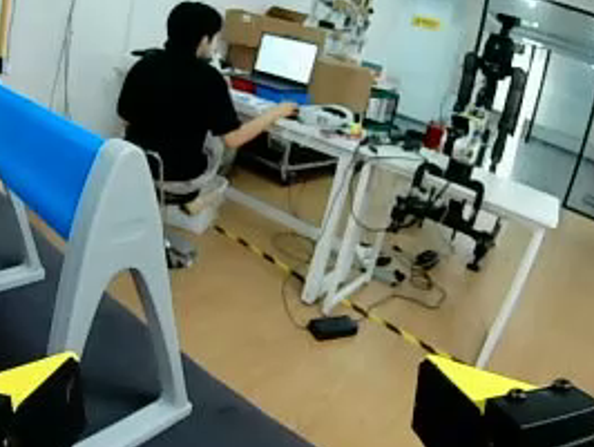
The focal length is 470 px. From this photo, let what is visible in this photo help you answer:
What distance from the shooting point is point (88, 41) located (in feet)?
8.109

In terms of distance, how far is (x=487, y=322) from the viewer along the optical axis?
224.3 centimetres

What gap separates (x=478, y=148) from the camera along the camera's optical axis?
1498 millimetres

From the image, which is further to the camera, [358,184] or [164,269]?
[358,184]

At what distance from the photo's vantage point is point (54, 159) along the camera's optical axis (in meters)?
0.280

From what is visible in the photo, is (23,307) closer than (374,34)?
Yes

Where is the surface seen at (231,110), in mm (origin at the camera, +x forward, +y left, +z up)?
(1811, 257, 445)

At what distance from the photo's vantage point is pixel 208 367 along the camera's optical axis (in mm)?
1565

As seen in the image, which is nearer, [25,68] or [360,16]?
[25,68]

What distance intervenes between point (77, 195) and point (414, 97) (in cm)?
589.1

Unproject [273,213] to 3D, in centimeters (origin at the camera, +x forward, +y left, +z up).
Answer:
(248.4, 12.3, 5.4)

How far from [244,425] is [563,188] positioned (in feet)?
17.980

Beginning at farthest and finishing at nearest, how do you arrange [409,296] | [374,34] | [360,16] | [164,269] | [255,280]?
[374,34], [360,16], [409,296], [255,280], [164,269]

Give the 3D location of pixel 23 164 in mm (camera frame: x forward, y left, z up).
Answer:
(301, 199, 42)

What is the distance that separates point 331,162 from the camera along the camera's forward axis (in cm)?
388.0

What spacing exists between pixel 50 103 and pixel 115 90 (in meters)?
0.482

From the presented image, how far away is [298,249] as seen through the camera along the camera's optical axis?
8.466 feet

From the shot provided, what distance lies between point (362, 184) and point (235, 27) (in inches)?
74.02

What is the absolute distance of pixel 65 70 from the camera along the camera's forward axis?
2419 mm

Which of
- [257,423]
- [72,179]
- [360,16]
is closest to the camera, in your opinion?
[72,179]

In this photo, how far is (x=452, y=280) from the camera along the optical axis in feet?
8.594

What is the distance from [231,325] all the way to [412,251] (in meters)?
1.443

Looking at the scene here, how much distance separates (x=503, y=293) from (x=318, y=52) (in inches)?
67.55
